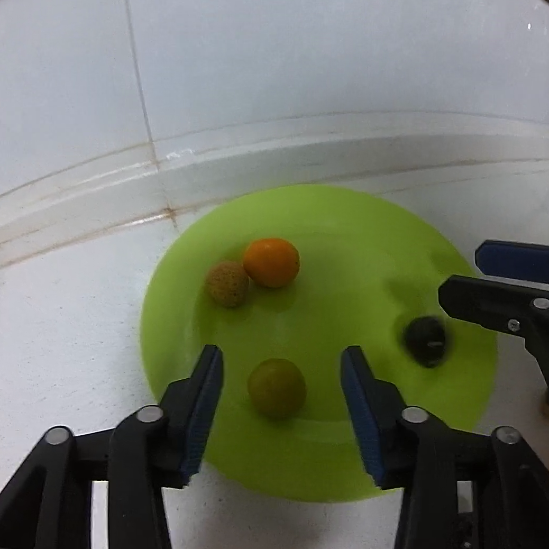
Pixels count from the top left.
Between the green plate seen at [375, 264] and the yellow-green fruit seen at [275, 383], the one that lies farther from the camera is the green plate.
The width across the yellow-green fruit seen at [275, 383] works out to 2.8 centimetres.
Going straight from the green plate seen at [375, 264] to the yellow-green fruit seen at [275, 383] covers 11.7 centimetres.
